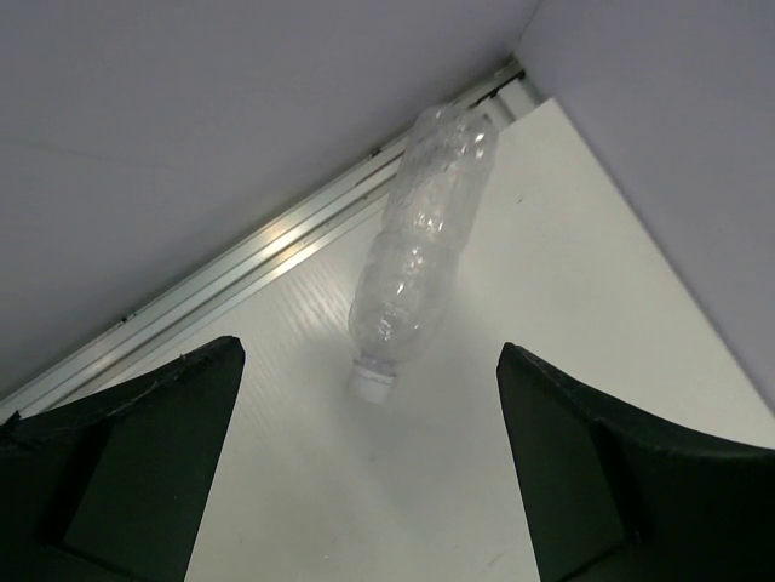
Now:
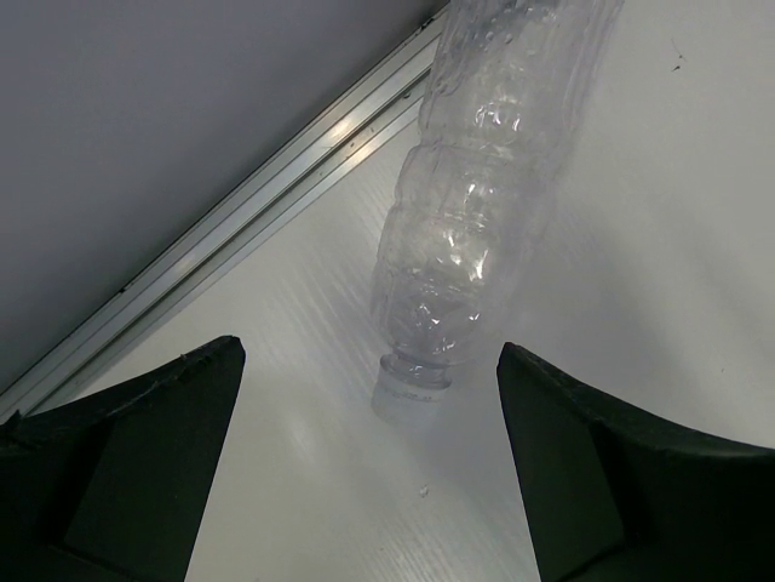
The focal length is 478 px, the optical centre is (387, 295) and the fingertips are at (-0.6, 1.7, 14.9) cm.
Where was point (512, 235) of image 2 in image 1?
[437, 284]
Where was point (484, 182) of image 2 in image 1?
[423, 254]
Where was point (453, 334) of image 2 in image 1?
[402, 339]
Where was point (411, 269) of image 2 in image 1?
[378, 300]
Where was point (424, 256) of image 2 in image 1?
[387, 293]
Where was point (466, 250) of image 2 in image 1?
[412, 290]
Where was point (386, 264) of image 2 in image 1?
[364, 297]
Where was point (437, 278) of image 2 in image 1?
[395, 306]
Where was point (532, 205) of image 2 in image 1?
[447, 268]
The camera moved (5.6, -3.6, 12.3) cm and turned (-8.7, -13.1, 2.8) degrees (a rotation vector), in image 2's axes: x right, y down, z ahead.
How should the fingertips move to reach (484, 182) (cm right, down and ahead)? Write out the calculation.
In image 1: (423, 254)
Lens distortion: small
Without the rotation = (423, 254) rotated by (8.7, 13.1, -2.8) degrees = (535, 171)
Shift in x = 535 − 484 = 51 px
Pixels from centre = 535 − 387 = 148 px
Depth = (focal length × move right − pixels from centre × move ahead) ÷ shift = (478 × 5.6 − 148 × 12.3) ÷ 51 = (2676.8 − 1820.4) ÷ 51 = 856.4 ÷ 51 = 16.8 cm
Right of the camera = (x − centre x) × depth ÷ focal length = (484 − 387) × 16.8 ÷ 478 = 3.4 cm
Down from the camera = (y − centre y) × depth ÷ focal length = (182 − 295) × 16.8 ÷ 478 = -4.0 cm
Offset = (right, down, depth) − fingertips = (3.4, -4.0, 16.8) − (-0.6, 1.7, 14.9) = (4.0, -5.7, 1.9) cm
Is that point where the fingertips would close? no
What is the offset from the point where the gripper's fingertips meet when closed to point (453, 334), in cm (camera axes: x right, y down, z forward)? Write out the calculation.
In image 1: (402, 339)
Lens distortion: small
Without the rotation = (402, 339) rotated by (8.7, 13.1, -2.8) degrees = (515, 263)
Shift in y = 263 − 334 = -71 px
Pixels from centre = 263 − 295 = -32 px
Depth = (focal length × move down − pixels from centre × move ahead) ÷ shift = (478 × (-3.6) − (-32) × 12.3) ÷ (-71) = (-1720.8 − (-393.6)) ÷ (-71) = -1327.2 ÷ (-71) = 18.7 cm
Right of the camera = (x − centre x) × depth ÷ focal length = (453 − 387) × 18.7 ÷ 478 = 2.6 cm
Down from the camera = (y − centre y) × depth ÷ focal length = (334 − 295) × 18.7 ÷ 478 = 1.5 cm
Offset = (right, down, depth) − fingertips = (2.6, 1.5, 18.7) − (-0.6, 1.7, 14.9) = (3.2, -0.2, 3.8) cm
Is that point where the fingertips would close? no
